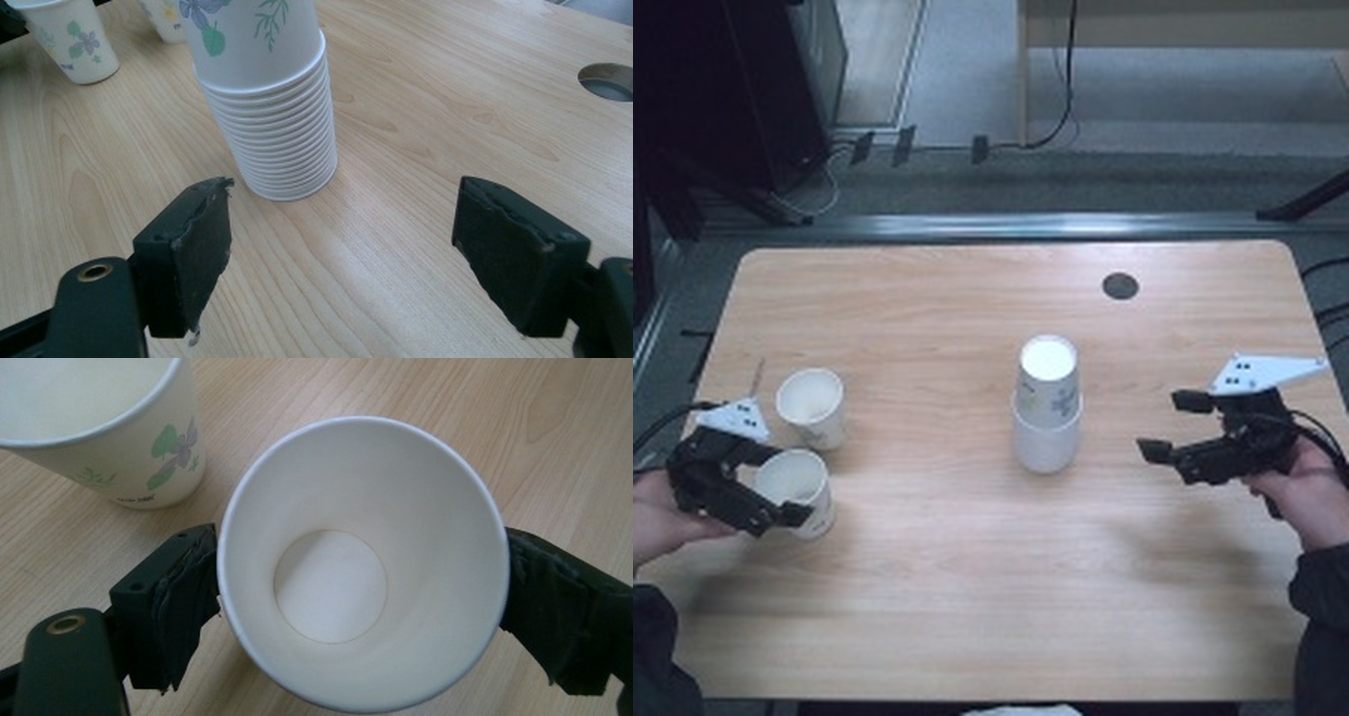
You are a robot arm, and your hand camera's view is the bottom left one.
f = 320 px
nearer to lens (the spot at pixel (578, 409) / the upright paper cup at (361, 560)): upright paper cup at (361, 560)
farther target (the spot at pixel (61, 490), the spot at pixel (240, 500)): spot at pixel (61, 490)
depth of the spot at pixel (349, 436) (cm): 9
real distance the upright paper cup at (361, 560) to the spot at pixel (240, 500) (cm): 7
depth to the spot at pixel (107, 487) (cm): 11
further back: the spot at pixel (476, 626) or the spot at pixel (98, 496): spot at pixel (98, 496)
